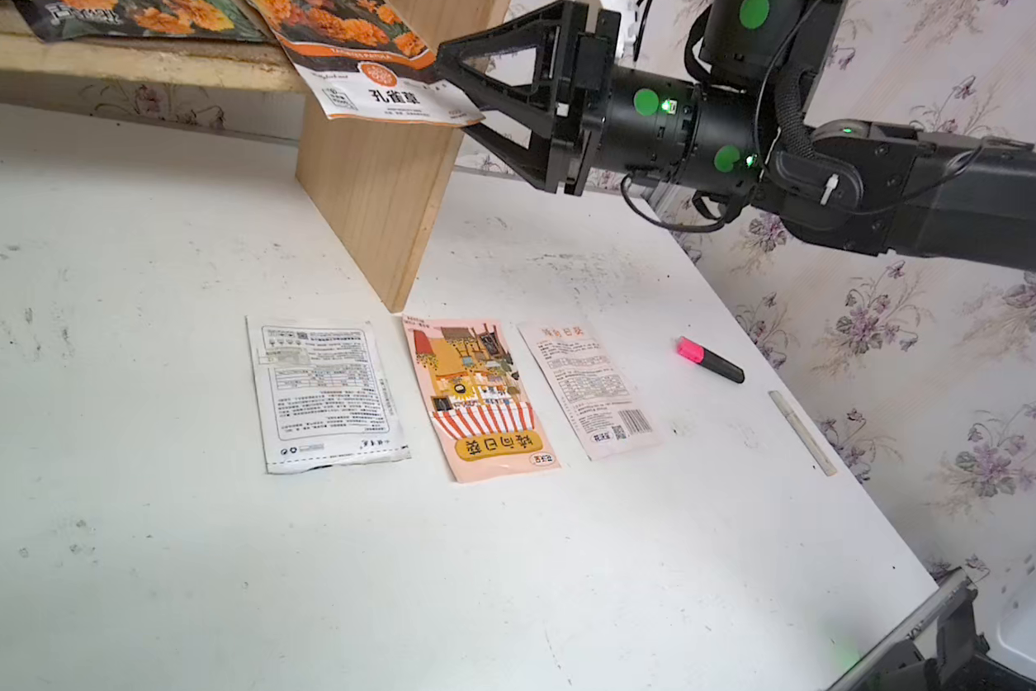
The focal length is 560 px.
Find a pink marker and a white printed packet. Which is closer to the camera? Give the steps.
Pink marker: pixel (703, 357), depth ≈ 73.5 cm
White printed packet: pixel (329, 418), depth ≈ 44.1 cm
Depths: 44.1 < 73.5
Closer: white printed packet
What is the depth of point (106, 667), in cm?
29.6
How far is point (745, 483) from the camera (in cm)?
64.0
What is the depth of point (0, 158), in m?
0.447
